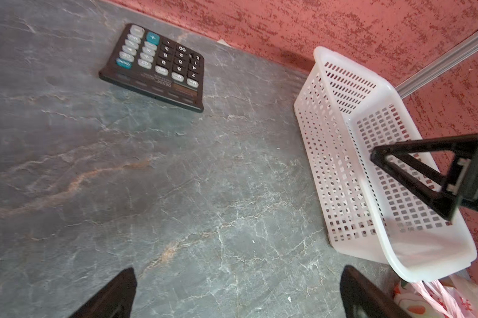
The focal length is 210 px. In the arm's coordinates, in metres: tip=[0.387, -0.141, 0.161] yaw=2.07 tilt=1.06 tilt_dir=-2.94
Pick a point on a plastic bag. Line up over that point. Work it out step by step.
Plastic bag: at (462, 313)
Where the gripper would land: (167, 285)
Offset right in the image ~ 0.408 m
Offset up in the image ~ -0.035 m
Image right, in the arm's axes = (cos(yaw), sin(yaw)) = (cos(2.07), sin(2.07)) = (-0.479, 0.878)
Image up, in the arm's axes = (-sin(yaw), cos(yaw)) = (-0.878, -0.479)
Move = offset right * image right + offset up * image up = 0.408 * (-0.479, 0.878) + (-0.035) * (-0.878, -0.479) = (-0.165, 0.375) m
Goal = tip + move = (0.387, -0.141) + (-0.165, 0.375) = (0.222, 0.234) m
Length of the move = sqrt((-0.165)**2 + 0.375**2) = 0.410 m
Lined up before the move (within 0.02 m)? 0.410 >= 0.02, so no
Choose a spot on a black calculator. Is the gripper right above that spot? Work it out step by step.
Black calculator: at (153, 66)
Where the gripper would land: (167, 285)
Offset right in the image ~ -0.063 m
Offset up in the image ~ 0.242 m
Image right, in the arm's axes = (cos(yaw), sin(yaw)) = (cos(2.07), sin(2.07)) = (-0.479, 0.878)
Image up, in the arm's axes = (-sin(yaw), cos(yaw)) = (-0.878, -0.479)
Move = offset right * image right + offset up * image up = -0.063 * (-0.479, 0.878) + 0.242 * (-0.878, -0.479) = (-0.182, -0.171) m
Goal = tip + move = (0.387, -0.141) + (-0.182, -0.171) = (0.205, -0.312) m
Length of the move = sqrt((-0.182)**2 + (-0.171)**2) = 0.250 m
Lined up (within 0.02 m)? 0.250 >= 0.02, so no
